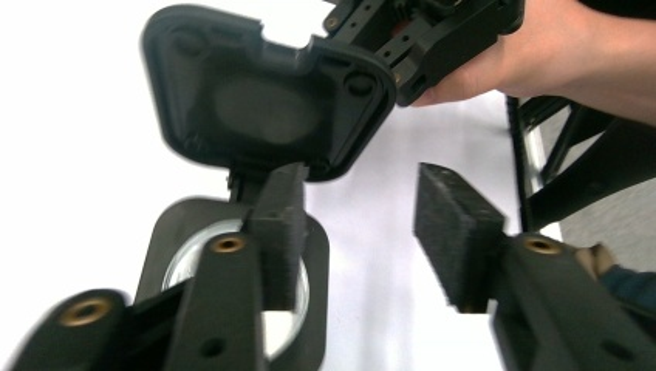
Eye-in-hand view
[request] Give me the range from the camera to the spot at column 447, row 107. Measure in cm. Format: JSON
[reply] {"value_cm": 32}
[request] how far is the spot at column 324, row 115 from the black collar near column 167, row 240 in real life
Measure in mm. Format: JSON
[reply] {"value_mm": 81}
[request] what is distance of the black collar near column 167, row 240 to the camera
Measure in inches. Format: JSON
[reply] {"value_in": 5}
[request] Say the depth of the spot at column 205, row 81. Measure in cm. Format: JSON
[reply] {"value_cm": 10}
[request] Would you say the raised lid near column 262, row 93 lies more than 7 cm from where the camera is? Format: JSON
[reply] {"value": true}
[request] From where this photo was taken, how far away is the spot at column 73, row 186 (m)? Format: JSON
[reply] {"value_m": 0.21}
